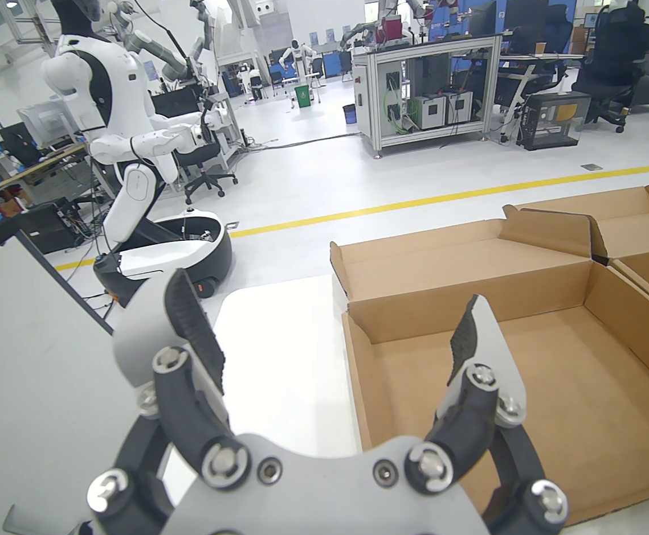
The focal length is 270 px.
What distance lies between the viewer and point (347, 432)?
0.283 m

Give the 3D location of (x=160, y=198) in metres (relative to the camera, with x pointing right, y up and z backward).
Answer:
(-1.864, 0.787, -3.097)

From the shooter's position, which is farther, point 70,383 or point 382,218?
point 382,218

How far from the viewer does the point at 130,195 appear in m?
1.323

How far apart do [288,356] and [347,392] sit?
3.90 inches

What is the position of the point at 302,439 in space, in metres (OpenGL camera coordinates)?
(-0.024, -0.187, -0.283)

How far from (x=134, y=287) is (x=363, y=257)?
138.5cm

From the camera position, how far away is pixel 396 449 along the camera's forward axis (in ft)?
0.195

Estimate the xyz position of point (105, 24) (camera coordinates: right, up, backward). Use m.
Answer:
(-2.130, 2.373, -2.516)

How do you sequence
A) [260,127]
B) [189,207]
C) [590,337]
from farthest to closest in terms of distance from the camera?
1. [260,127]
2. [189,207]
3. [590,337]

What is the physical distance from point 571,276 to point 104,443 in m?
0.756

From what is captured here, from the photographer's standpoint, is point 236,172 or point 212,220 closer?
point 212,220

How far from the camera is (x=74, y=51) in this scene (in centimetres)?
96.2

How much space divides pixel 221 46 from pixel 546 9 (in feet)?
17.115

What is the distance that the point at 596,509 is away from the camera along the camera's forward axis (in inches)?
7.21

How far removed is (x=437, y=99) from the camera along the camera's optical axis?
8.384 ft

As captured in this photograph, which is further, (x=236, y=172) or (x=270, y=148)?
(x=270, y=148)

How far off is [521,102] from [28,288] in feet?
11.532

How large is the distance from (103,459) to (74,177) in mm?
3883

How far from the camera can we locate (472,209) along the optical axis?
1.813m

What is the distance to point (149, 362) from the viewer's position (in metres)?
0.078

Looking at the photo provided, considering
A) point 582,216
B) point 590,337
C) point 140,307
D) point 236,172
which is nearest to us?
point 140,307

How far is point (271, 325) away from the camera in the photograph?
1.379ft
